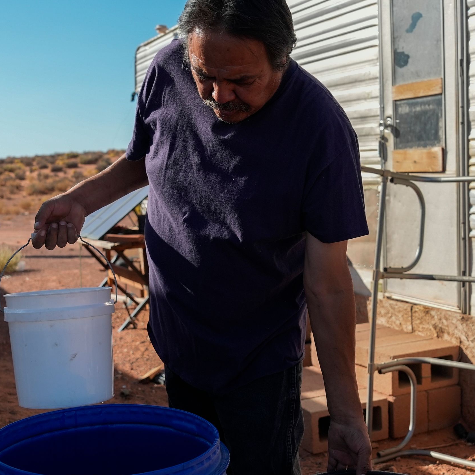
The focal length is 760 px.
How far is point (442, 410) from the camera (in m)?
5.262
